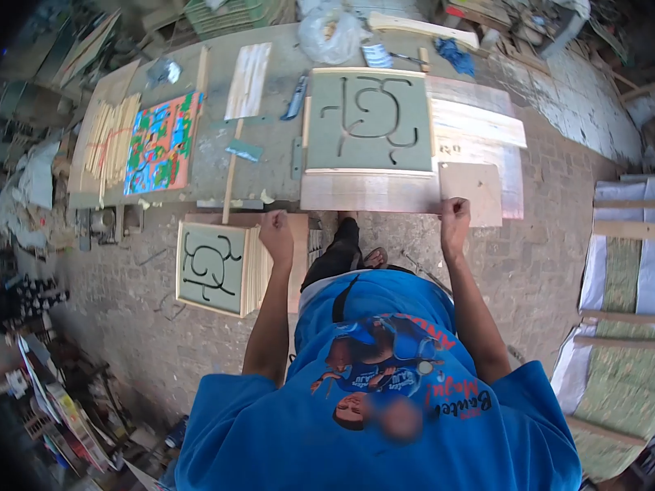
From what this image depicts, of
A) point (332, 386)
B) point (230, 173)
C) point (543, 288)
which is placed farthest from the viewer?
point (543, 288)

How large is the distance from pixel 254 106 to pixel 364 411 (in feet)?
2.219

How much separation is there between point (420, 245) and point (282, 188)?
941 mm

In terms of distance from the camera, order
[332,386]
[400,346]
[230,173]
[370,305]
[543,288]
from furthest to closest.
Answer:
1. [543,288]
2. [230,173]
3. [370,305]
4. [400,346]
5. [332,386]

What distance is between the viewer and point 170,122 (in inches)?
22.28

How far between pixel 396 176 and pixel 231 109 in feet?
1.541

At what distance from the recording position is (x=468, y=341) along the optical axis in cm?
37.8

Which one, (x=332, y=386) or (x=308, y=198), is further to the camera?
(x=308, y=198)

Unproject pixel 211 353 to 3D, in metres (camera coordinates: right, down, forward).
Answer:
(-0.759, 0.697, 1.400)

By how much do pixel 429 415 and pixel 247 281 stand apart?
72.4 centimetres

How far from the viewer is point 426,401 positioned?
18.8cm

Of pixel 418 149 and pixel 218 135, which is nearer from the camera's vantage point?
pixel 418 149

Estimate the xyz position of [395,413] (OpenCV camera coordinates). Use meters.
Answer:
(0.058, 0.150, 0.181)

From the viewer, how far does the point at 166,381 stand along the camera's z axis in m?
1.502

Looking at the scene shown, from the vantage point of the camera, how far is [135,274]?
4.630ft

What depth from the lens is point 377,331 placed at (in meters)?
0.302

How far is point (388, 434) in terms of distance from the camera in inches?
6.21

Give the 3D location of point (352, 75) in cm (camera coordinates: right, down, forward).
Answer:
(5.6, -43.3, 53.4)

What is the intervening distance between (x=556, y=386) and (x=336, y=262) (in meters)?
2.108

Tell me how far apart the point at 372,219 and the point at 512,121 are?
87.8 centimetres

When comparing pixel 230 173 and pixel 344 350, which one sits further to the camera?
pixel 230 173

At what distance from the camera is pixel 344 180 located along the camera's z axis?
578mm

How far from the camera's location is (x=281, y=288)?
0.497m
